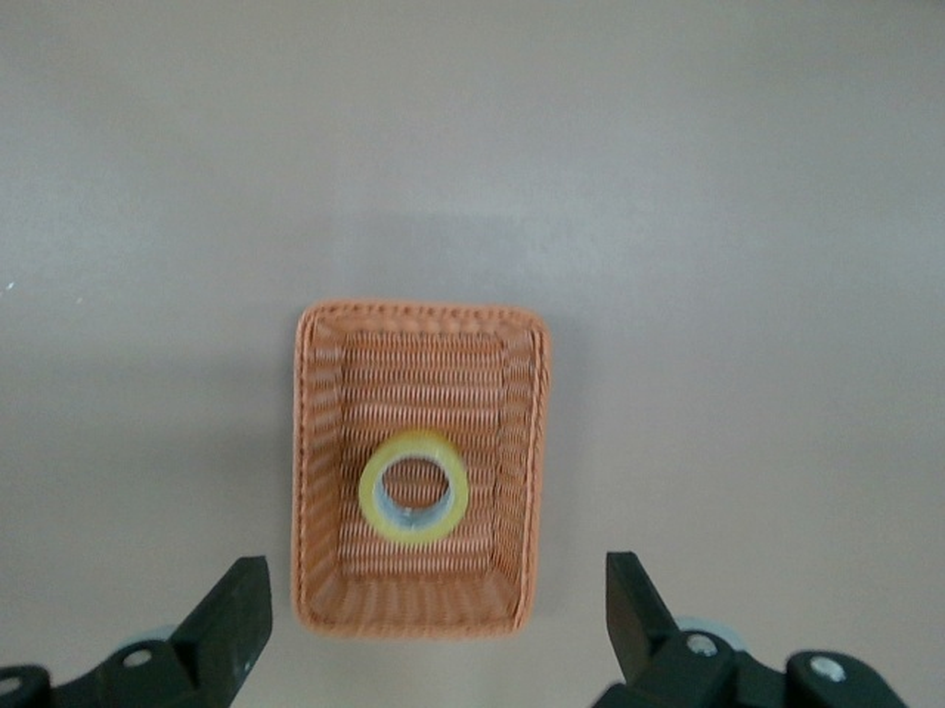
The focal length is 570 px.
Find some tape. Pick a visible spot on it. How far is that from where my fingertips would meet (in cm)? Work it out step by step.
Where the fingertips would meet: pixel (438, 564), depth: about 16.4 cm
Tape: pixel (402, 524), depth: about 59.7 cm
Forward = object depth - fingertip depth = 59.7 - 16.4 = 43.3 cm
Right of the fingertips: about -6.6 cm
Down from the fingertips: about 11.6 cm
Total distance = sqrt(forward^2 + right^2 + down^2) = sqrt(43.3^2 + (-6.6)^2 + 11.6^2) = 45.3 cm
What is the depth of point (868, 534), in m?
0.654
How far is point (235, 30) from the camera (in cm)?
56.2
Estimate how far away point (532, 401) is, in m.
0.563
